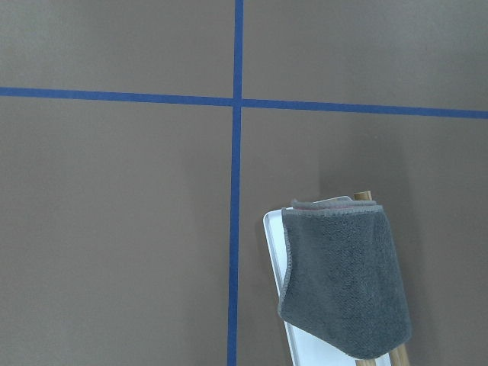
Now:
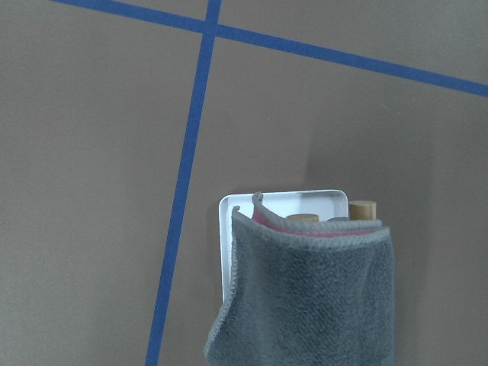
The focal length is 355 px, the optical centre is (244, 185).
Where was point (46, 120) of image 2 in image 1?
[136, 180]
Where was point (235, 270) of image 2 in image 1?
[289, 250]
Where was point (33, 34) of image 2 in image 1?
[121, 124]
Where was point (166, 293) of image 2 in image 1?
[235, 291]
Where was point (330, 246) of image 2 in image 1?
[347, 213]
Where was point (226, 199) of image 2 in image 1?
[267, 215]
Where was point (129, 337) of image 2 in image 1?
[212, 330]
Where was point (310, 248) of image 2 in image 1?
[336, 214]
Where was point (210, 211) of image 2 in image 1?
[257, 226]
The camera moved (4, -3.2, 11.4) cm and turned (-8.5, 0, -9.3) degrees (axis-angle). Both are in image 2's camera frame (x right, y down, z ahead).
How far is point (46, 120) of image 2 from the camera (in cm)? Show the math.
In image 1: (136, 180)
Lens distortion: small
Without the rotation = (136, 180) rotated by (8.5, 0, 9.3) degrees = (141, 109)
Parallax in x = 141 - 46 = 95 px
Pixels from centre = 141 - 244 = -103 px
Depth = (focal length * move right - pixels from centre * move ahead) / parallax = (355 * 4 - (-103) * 11.4) / 95 = (1420 - (-1174.2)) / 95 = 2594.2 / 95 = 27.3 cm
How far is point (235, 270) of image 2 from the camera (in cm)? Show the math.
In image 1: (289, 250)
Lens distortion: small
Without the rotation = (289, 250) rotated by (8.5, 0, 9.3) degrees = (282, 203)
Parallax in y = 203 - 270 = -67 px
Pixels from centre = 203 - 185 = 18 px
Depth = (focal length * move down - pixels from centre * move ahead) / parallax = (355 * (-3.2) - 18 * 11.4) / (-67) = (-1136 - 205.2) / (-67) = -1341.2 / (-67) = 20.0 cm
